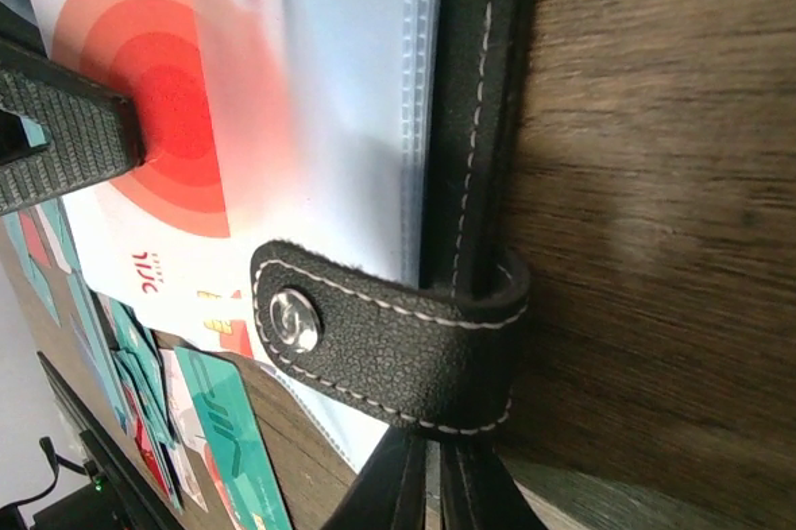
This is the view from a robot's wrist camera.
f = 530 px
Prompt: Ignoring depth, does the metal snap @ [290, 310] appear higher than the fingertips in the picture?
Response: yes

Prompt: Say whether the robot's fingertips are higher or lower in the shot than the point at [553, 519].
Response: higher

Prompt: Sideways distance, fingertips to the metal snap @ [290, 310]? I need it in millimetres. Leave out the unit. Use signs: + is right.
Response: -21

